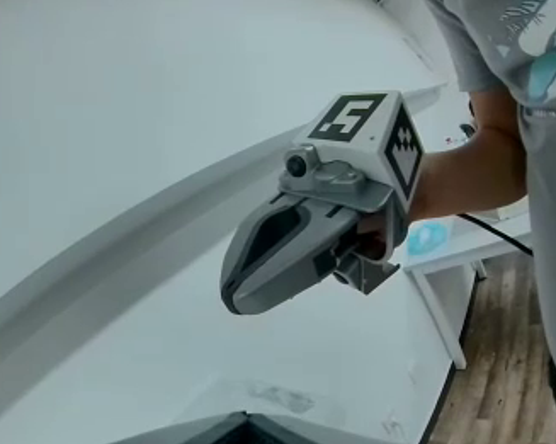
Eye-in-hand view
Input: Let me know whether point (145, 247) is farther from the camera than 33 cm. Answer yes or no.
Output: Yes.
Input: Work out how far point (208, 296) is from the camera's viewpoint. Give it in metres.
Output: 0.639 m.
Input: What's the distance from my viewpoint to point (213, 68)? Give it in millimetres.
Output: 744 mm.
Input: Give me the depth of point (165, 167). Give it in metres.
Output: 0.542 m.
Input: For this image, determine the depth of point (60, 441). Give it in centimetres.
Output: 30.7 cm.
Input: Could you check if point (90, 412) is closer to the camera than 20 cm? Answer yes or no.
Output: No.
